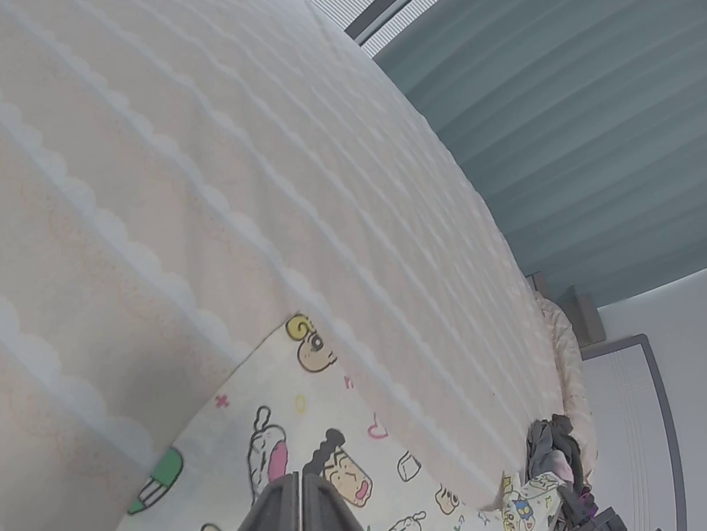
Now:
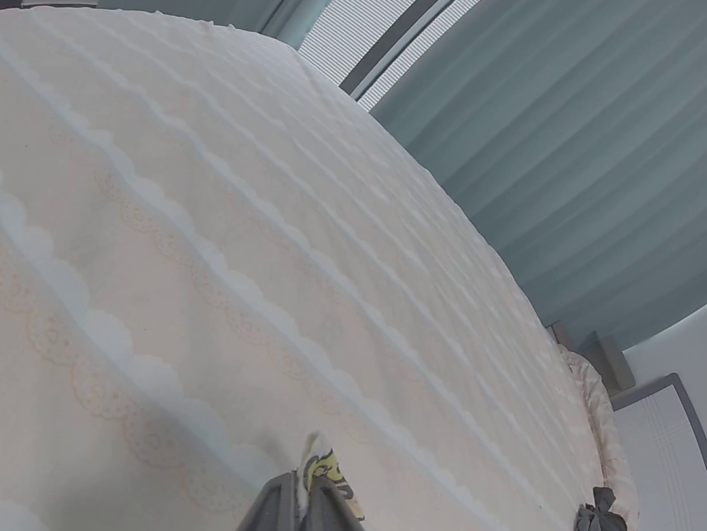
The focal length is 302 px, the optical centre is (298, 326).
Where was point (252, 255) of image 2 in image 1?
[289, 167]
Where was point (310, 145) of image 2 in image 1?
[323, 90]
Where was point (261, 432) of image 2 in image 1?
[300, 263]
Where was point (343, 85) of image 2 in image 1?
[350, 29]
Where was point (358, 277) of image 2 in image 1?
[356, 191]
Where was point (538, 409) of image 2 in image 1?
[499, 325]
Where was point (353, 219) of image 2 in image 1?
[354, 152]
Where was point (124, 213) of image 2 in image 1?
[212, 133]
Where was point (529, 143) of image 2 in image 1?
[524, 101]
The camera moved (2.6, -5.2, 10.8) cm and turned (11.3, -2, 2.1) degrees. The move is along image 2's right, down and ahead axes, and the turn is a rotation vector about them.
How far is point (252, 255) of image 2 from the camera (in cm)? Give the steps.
In image 1: (289, 167)
Lens distortion: too large to triangulate
Estimated depth ~ 19.0 cm
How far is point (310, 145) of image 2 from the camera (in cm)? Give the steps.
In image 1: (323, 90)
Lens distortion: too large to triangulate
Estimated depth ~ 35.2 cm
